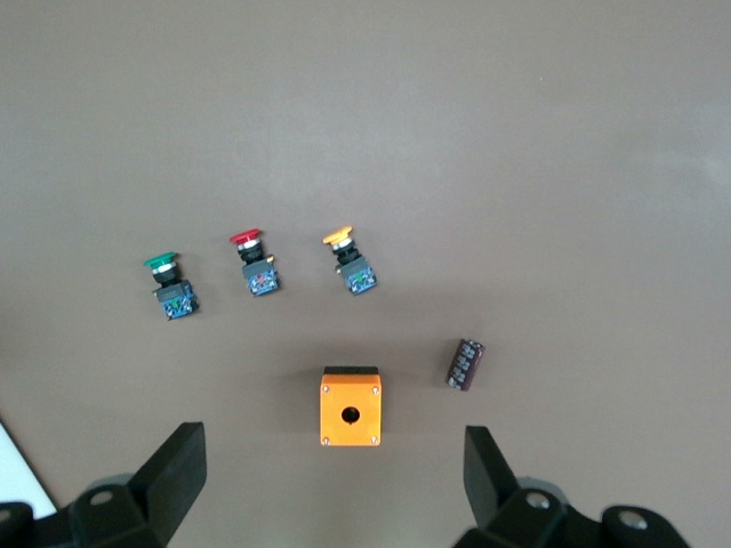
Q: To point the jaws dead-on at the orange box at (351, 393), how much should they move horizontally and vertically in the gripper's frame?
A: 0.006m to the left, 0.120m down.
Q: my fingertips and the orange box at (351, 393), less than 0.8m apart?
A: Yes.
